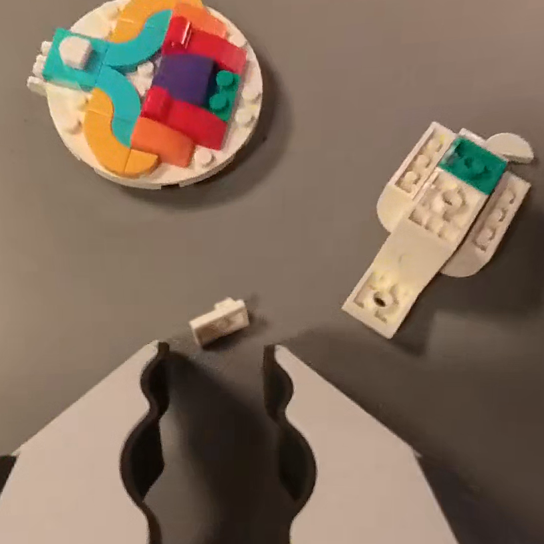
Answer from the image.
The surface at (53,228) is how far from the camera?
approx. 16.4 cm
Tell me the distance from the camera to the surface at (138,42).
approx. 17.9 cm
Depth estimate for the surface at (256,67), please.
approx. 18.4 cm
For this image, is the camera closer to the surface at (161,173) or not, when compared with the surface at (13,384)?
no
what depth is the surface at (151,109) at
approx. 16.3 cm
